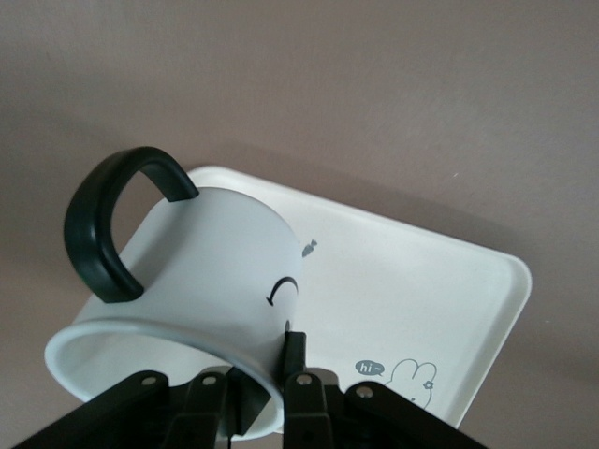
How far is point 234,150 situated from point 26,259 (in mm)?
184

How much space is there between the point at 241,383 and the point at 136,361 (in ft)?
0.231

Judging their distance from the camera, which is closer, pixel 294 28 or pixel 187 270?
pixel 187 270

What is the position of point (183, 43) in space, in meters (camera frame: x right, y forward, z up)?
(-0.081, 0.245, 0.126)

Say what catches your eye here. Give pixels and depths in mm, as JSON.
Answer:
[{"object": "white cup", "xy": [207, 271], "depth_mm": 131}, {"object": "tray", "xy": [421, 291], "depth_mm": 311}]

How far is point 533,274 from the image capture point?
316 millimetres

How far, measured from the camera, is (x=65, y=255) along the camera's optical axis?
280mm

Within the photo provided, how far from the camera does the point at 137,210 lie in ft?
0.901

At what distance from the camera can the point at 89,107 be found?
0.251m

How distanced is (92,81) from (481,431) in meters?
0.463

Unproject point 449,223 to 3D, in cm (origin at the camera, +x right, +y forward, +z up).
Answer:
(12.1, 29.7, 0.4)

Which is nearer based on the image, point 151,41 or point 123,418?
point 123,418

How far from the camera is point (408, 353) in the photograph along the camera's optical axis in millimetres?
329

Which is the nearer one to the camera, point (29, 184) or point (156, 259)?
point (156, 259)

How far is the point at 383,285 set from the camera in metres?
0.307

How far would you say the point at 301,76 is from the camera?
25.6 centimetres

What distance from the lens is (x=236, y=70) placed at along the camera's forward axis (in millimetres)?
252

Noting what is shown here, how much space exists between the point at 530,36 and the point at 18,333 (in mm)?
458
